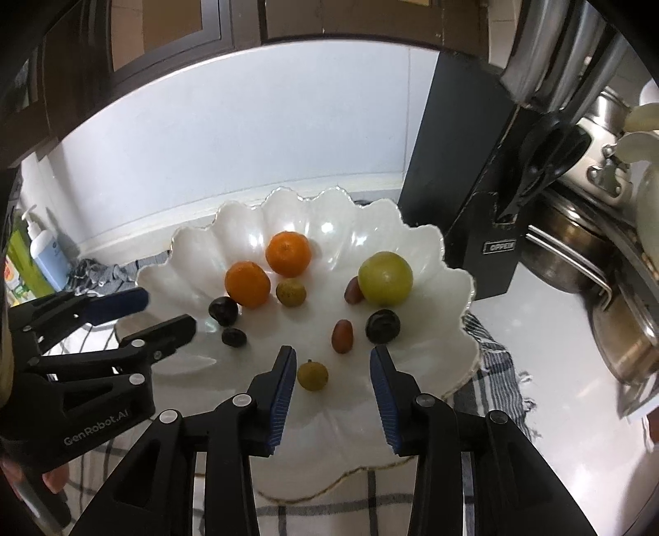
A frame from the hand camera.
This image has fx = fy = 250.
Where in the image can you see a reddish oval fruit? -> (353, 290)
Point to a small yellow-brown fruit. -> (312, 374)
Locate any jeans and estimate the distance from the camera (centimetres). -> I don't see any jeans in this image.
